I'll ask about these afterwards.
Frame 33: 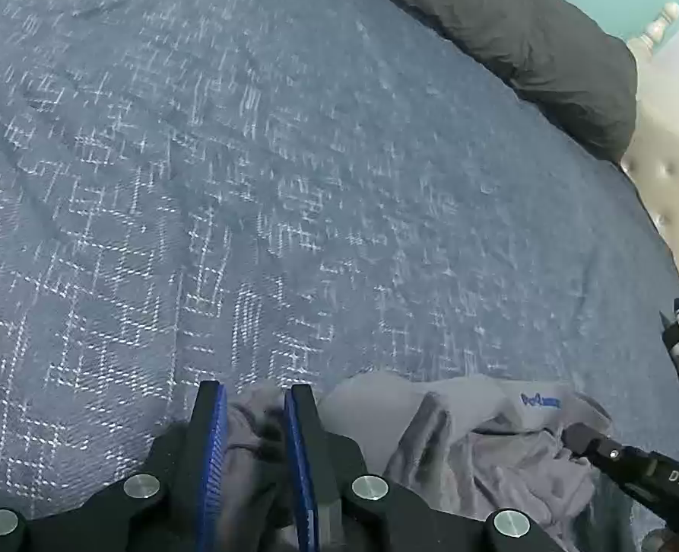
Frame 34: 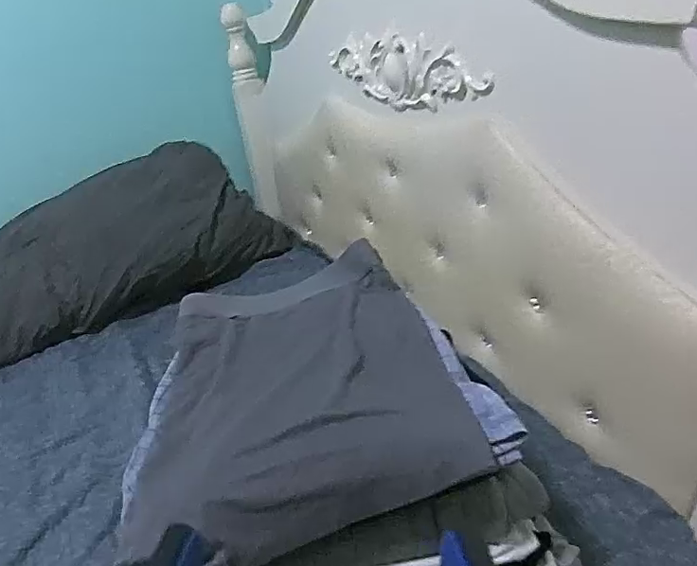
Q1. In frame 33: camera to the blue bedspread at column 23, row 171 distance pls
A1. around 13.9 cm

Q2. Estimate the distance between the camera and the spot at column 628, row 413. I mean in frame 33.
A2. around 39.8 cm

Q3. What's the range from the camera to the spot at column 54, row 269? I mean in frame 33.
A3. around 13.1 cm

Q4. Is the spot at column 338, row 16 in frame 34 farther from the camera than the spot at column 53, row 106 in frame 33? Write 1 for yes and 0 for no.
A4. 1

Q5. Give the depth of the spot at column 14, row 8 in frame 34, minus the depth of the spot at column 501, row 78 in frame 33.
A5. 18.4 cm

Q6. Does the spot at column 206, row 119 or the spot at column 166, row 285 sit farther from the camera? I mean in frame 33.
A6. the spot at column 206, row 119

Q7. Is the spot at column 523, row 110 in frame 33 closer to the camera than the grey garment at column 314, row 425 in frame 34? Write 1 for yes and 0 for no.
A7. 0

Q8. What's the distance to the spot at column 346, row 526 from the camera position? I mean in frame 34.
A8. around 30.8 cm

